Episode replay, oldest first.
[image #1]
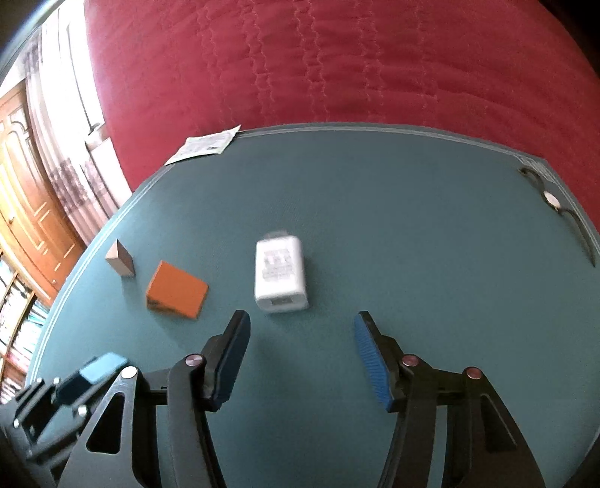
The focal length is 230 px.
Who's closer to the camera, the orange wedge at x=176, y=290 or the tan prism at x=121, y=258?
orange wedge

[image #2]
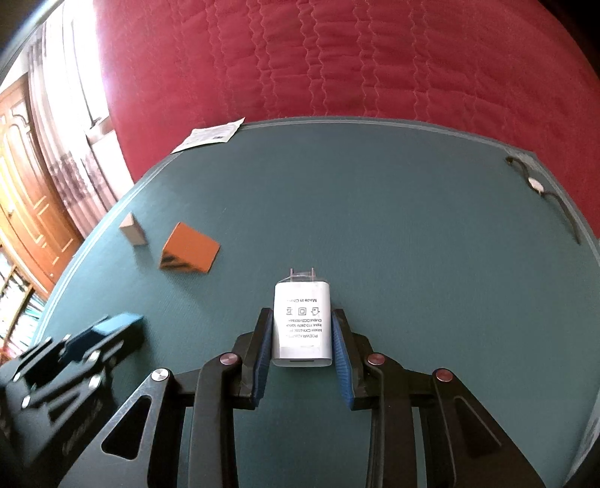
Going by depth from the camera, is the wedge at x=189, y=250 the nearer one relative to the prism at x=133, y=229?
Yes.

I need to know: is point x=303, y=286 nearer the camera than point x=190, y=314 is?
Yes.

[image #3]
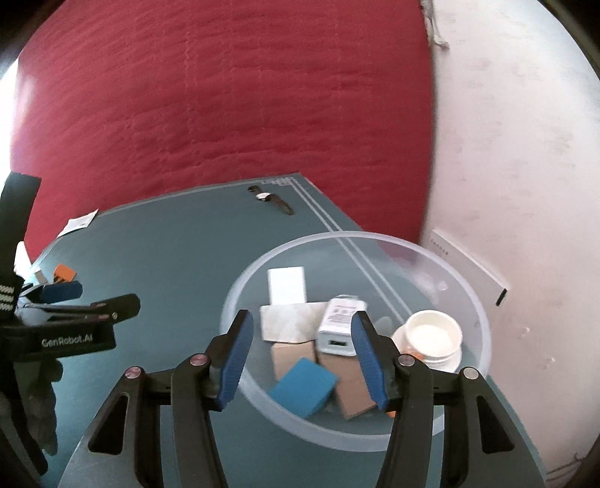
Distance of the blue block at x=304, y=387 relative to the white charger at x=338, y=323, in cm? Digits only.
5.0

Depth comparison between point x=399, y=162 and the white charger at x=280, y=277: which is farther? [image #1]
point x=399, y=162

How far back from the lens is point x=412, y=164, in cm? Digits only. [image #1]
23.1

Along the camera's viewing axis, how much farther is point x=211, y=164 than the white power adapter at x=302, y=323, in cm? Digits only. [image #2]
19.9

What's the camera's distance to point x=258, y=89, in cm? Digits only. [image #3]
49.0

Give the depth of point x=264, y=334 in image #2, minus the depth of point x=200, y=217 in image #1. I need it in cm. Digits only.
-12.7

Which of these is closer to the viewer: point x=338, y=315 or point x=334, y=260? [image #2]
point x=338, y=315

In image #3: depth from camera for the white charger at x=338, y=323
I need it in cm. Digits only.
15.4

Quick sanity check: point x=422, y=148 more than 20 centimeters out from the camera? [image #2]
Yes.

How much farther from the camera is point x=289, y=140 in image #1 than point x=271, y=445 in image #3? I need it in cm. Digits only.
21.2

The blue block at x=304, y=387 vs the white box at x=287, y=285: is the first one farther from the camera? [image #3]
No.

